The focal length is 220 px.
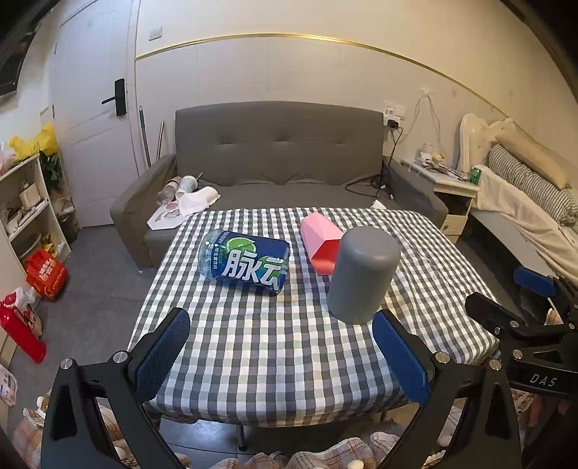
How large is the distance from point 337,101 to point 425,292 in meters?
1.177

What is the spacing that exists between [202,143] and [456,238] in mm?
1750

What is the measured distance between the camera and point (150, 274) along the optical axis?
1.011 m

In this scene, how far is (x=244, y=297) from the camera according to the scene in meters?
0.284

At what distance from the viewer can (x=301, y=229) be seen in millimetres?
365

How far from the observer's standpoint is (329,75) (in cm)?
94.6

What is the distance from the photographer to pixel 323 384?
0.190 meters

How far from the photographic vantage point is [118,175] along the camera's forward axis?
1184 millimetres

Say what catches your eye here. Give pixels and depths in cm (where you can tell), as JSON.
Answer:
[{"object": "blue-labelled water bottle", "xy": [246, 262]}, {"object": "checkered tablecloth", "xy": [289, 354], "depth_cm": 22.0}, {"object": "pink cup", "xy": [322, 247], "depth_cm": 30.0}, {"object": "grey cup", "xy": [363, 274], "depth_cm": 20.8}, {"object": "grey sofa", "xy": [278, 159], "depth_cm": 109.8}]

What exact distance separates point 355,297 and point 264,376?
0.127 metres

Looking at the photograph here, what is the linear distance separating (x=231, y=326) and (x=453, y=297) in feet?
1.107

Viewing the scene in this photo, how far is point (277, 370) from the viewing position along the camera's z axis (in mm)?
204

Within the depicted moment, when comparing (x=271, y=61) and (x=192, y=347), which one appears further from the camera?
(x=271, y=61)

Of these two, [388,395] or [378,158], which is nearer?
[388,395]

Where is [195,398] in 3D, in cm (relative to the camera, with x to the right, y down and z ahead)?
(-8.4, 14.9, 17.1)

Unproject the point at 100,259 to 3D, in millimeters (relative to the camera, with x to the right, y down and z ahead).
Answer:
(-1165, 80, 1092)

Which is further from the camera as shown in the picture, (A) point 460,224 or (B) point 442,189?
(A) point 460,224

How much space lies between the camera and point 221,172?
111.2 centimetres
